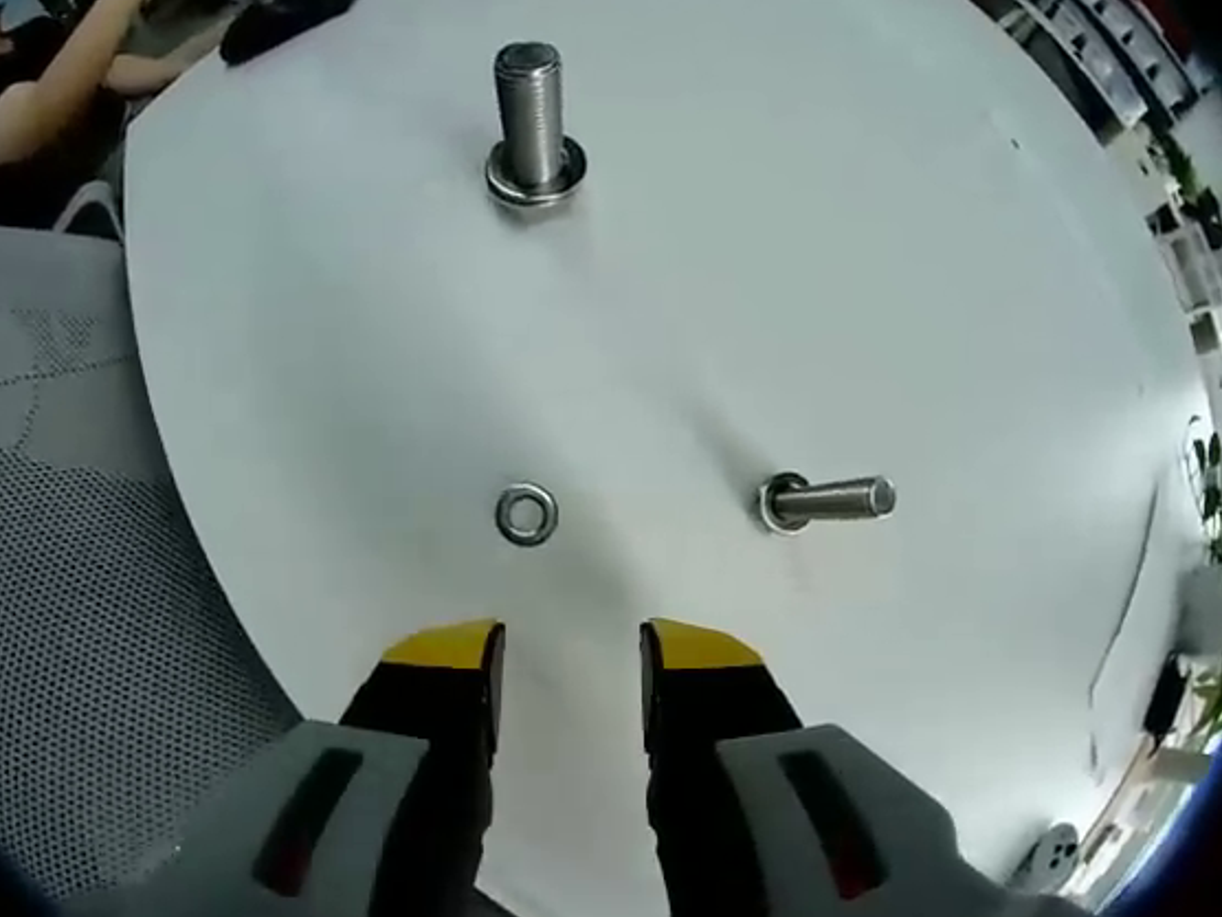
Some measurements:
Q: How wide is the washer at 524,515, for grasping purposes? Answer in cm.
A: 2.0 cm
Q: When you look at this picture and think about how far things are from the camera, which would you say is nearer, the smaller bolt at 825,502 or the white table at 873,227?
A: the smaller bolt
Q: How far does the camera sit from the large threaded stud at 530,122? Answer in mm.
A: 113 mm
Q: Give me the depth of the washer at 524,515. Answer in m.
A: 0.143 m
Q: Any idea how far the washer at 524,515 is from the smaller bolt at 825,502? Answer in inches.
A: 3.5 in
